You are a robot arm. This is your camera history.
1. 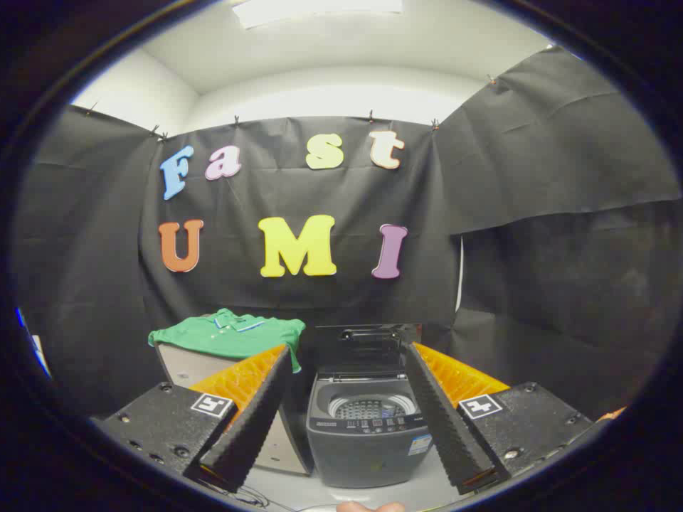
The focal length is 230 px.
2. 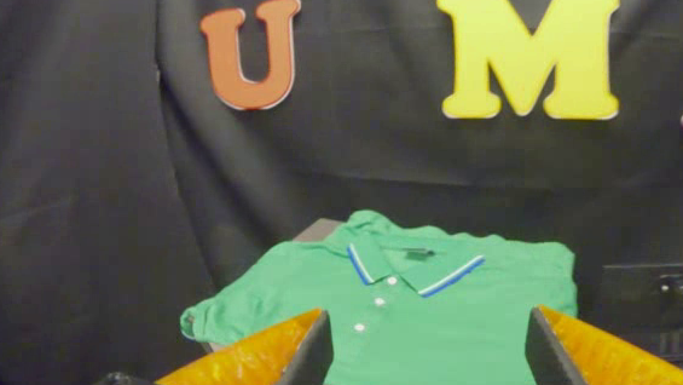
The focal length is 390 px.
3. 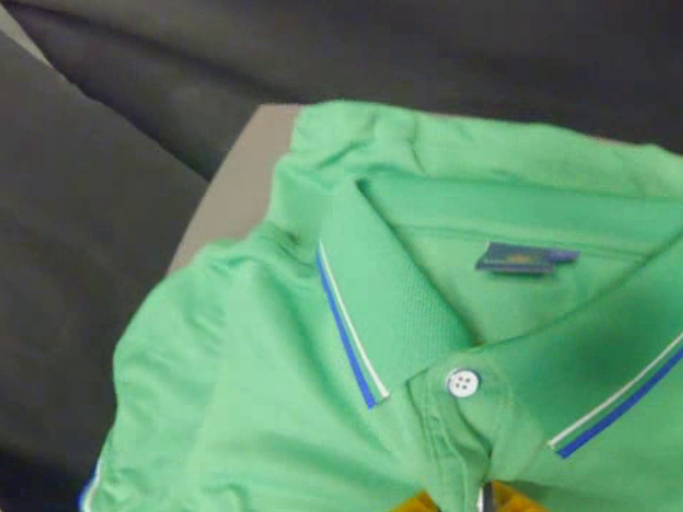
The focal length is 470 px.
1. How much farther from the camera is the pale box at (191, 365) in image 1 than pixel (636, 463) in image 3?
27.9 centimeters.
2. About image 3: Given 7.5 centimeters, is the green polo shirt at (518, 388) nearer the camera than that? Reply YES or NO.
NO.
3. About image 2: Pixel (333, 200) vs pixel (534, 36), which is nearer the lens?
Pixel (534, 36).
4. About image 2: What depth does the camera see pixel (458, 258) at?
About 45.1 centimeters.
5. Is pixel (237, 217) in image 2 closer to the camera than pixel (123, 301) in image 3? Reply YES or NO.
NO.
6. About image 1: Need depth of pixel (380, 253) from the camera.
About 109.5 centimeters.
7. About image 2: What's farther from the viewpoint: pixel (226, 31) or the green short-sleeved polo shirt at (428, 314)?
Pixel (226, 31).
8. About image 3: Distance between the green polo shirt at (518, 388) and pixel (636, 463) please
About 5.4 centimeters.
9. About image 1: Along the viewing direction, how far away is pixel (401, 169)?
About 108.4 centimeters.
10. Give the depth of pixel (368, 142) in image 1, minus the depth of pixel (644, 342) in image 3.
94.4 centimeters.
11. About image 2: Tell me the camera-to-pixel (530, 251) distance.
About 45.5 centimeters.
